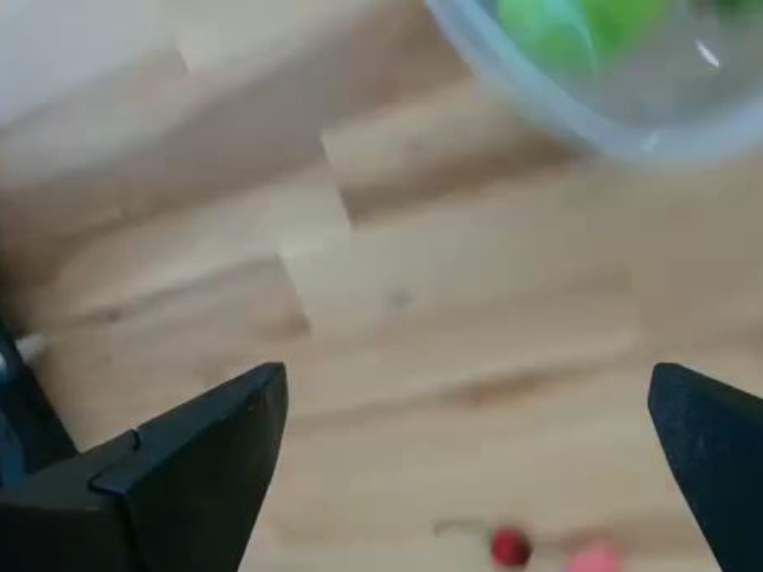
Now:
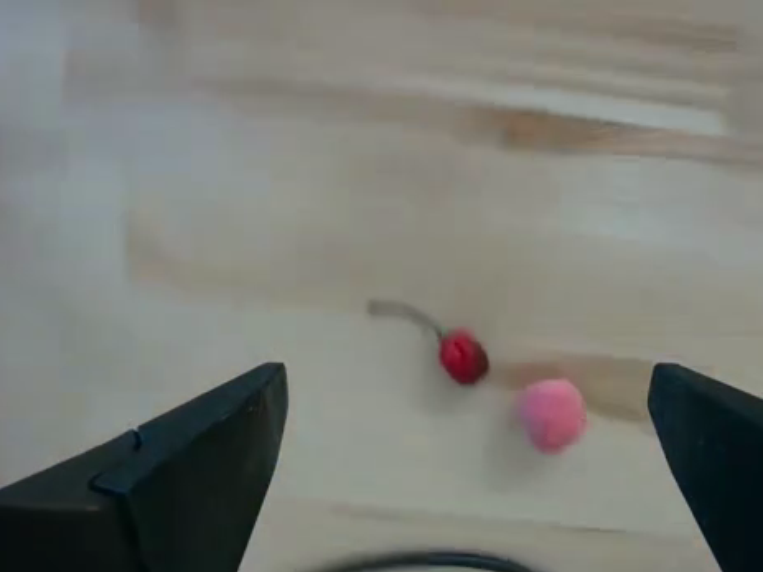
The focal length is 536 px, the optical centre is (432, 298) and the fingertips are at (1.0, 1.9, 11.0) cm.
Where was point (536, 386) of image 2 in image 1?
[581, 551]
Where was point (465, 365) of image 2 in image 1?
[513, 553]
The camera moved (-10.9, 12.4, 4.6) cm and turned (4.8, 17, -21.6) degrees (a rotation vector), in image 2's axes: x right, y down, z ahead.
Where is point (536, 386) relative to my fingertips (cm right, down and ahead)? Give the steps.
Same point in image 1: (581, 551)
Lens distortion: small
With the camera's turn undone = (581, 551) rotated by (-4.8, -17, 21.6) degrees = (310, 613)
Shift in y = 613 - 386 = 227 px
Pixels from centre = 613 - 298 = 315 px
Depth = (focal length × move down - pixels from centre × move ahead) / shift = (536 × 12.4 - 315 × 4.6) / 227 = (6646.4 - 1449) / 227 = 5197.4 / 227 = 22.9 cm
Right of the camera = (x - centre x) × depth / focal length = (536 - 432) × 22.9 / 536 = 4.4 cm
Down from the camera = (y - centre y) × depth / focal length = (386 - 298) × 22.9 / 536 = 3.8 cm
From the fingertips = (right, down, depth) - fingertips = (4.4, 3.8, 22.9) - (1.0, 1.9, 11.0) = (3.4, 1.9, 11.9) cm
Would closing now pinch that exact spot? no
